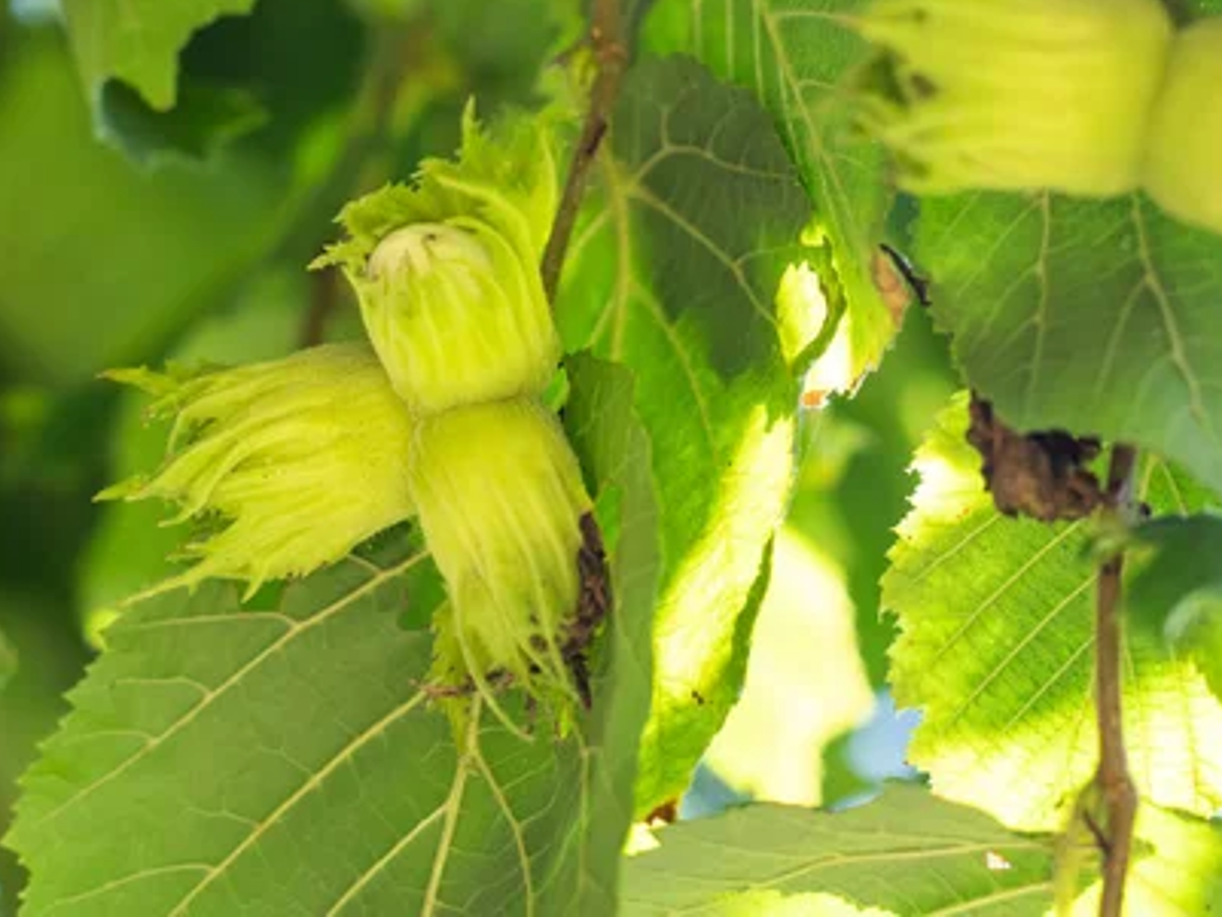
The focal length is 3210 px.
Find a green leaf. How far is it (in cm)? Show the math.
Location: (696, 370)
Edges: (684, 59), (684, 784)
Size in pixels = 784 - 59 = 725 px
True size ≈ 9.0 cm
Depth = focal length * true size / size in pixels = 3210 * 9.0 / 725 = 39.8 cm
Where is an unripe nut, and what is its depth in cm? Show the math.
Location: (1016, 80)
Edges: (863, 74), (1159, 86)
Size in pixels = sqrt((1159 - 863)^2 + (86 - 74)^2) = 296 px
True size ≈ 2.9 cm
Depth = focal length * true size / size in pixels = 3210 * 2.9 / 296 = 31.4 cm
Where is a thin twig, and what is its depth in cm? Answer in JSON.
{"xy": [601, 10], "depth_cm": 41.5}
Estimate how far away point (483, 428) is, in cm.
35.4
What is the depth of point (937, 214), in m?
0.356
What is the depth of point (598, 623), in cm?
35.9
